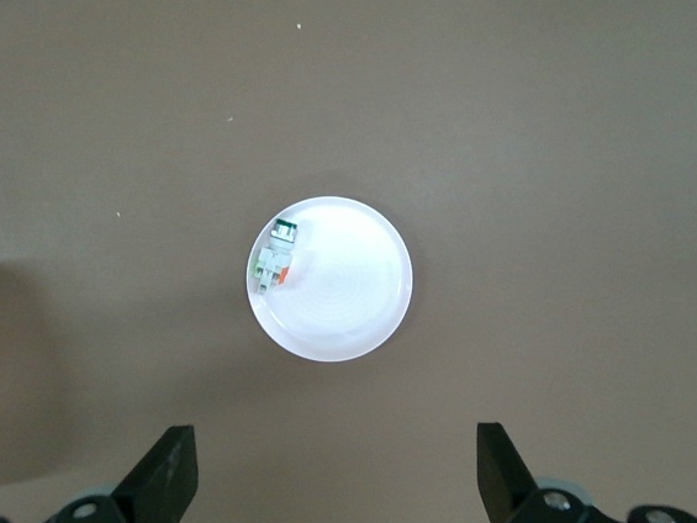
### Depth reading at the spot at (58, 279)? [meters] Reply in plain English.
Roughly 0.559 m.

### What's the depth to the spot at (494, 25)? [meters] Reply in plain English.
It's about 0.523 m away.

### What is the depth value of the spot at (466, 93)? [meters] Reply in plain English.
Somewhere near 0.530 m.

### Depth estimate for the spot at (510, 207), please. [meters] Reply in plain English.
Around 0.537 m.

